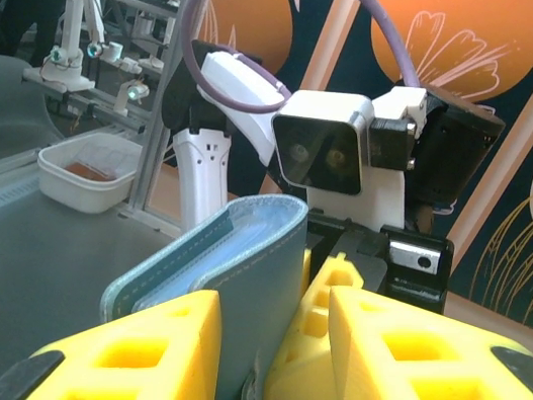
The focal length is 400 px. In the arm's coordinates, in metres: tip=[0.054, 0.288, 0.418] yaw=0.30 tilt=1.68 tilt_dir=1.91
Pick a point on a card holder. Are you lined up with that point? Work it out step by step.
Card holder: at (247, 258)
Going straight down, the gripper lands at: (236, 387)
Offset right in the image: about -0.009 m, ignoring height (the point only appears right of the landing spot because of the viewpoint)
Offset up in the image: about 0.011 m
Image right, in the arm's axes = (cos(yaw), sin(yaw)) = (cos(0.30), sin(0.30)) = (0.955, 0.296)
Image up, in the arm's axes = (-sin(yaw), cos(yaw)) = (-0.296, 0.955)
Move = offset right * image right + offset up * image up = -0.009 * (0.955, 0.296) + 0.011 * (-0.296, 0.955) = (-0.012, 0.008) m
New position = tip + move = (0.054, 0.288) + (-0.012, 0.008) = (0.042, 0.296) m
Distance to move = sqrt((-0.012)^2 + 0.008^2) = 0.014 m
Lined up (within 0.02 m)? 0.014 < 0.02, so yes
